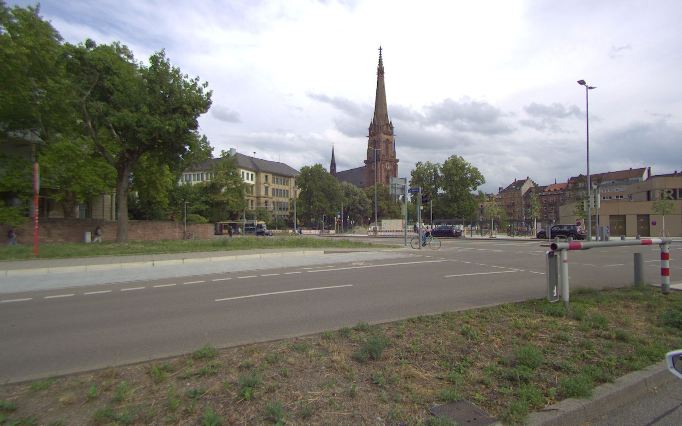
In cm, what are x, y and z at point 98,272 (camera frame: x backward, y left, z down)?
(-1140, 798, 178)

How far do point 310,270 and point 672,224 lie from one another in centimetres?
5562

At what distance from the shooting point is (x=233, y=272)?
10746mm

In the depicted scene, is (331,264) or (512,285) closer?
(512,285)

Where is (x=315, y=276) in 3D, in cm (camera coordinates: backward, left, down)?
(-912, 73, 152)

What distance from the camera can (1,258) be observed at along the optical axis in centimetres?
1307

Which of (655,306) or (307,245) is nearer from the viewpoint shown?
(655,306)

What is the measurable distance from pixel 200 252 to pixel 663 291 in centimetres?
1525

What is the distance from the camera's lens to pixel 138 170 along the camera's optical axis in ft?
113

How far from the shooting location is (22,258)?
1322cm

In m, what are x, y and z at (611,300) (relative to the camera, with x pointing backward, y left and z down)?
(-6.17, -4.72, 1.44)

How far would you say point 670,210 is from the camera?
149ft

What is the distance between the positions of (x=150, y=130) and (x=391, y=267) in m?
16.2

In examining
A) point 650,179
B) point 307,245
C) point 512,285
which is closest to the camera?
point 512,285

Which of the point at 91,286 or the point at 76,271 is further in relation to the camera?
the point at 76,271

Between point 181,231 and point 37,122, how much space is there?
56.9ft

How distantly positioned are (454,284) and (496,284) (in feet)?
3.09

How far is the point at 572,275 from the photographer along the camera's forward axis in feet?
19.5

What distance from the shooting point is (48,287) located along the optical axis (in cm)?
912

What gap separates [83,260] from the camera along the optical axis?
12970mm

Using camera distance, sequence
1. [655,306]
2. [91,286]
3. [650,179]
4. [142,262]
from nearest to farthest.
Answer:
[655,306] < [91,286] < [142,262] < [650,179]

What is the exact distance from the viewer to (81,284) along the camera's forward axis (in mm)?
9515

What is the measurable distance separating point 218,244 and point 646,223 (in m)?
54.2
